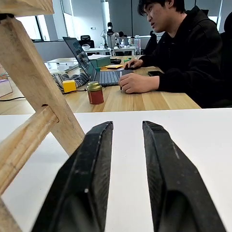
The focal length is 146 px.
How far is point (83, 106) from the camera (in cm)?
52.3
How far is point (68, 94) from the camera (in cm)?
64.3
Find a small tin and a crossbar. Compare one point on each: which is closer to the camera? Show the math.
Small tin: at (95, 93), depth: about 51.1 cm
Crossbar: at (21, 144), depth: about 11.9 cm
Comparison: 11.9 < 51.1
Closer to the camera: crossbar
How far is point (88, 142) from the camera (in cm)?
6.8
